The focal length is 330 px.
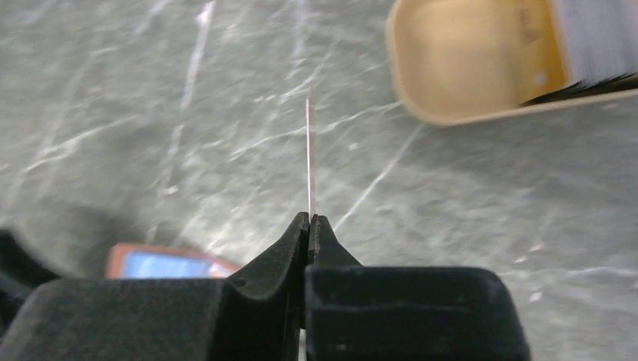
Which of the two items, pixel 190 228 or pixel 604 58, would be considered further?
pixel 190 228

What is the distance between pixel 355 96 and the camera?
0.912 feet

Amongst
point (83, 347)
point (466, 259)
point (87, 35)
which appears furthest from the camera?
point (87, 35)

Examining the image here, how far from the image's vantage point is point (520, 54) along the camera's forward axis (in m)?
0.233

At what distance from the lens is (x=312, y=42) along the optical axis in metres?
0.282

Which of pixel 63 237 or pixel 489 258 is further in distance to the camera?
pixel 63 237

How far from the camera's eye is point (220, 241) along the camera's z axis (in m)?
0.315

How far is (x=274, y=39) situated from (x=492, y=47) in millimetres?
176

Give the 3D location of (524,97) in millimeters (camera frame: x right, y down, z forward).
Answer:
(149, -60, 235)

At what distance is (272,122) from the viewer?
0.295 m

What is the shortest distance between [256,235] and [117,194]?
15.1cm

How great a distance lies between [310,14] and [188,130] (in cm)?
15.1

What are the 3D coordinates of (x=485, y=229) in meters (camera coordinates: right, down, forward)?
(0.134, 0.039, 0.265)

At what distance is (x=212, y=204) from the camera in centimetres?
31.4

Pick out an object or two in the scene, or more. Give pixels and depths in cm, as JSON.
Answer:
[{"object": "tray", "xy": [471, 67], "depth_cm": 25.3}, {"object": "card", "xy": [309, 150], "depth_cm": 29.0}]

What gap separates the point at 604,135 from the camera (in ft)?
0.794

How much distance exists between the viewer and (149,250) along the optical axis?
33.1cm

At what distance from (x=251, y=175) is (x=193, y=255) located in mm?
98
